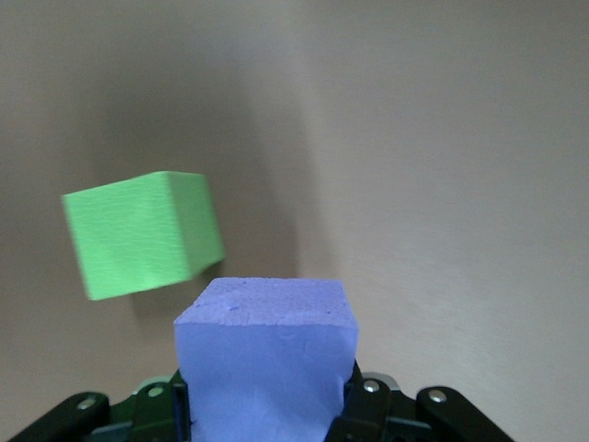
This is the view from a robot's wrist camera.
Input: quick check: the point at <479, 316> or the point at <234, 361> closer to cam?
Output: point at <234, 361>
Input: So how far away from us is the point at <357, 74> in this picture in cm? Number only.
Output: 23.2
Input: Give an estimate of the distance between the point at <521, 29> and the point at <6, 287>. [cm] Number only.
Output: 39.9
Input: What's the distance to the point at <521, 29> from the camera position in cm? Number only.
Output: 22.0
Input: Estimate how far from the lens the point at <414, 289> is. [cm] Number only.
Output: 23.6
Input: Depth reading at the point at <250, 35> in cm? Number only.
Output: 23.8
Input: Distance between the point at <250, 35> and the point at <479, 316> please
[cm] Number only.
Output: 24.0
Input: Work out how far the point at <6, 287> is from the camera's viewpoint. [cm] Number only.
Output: 26.6
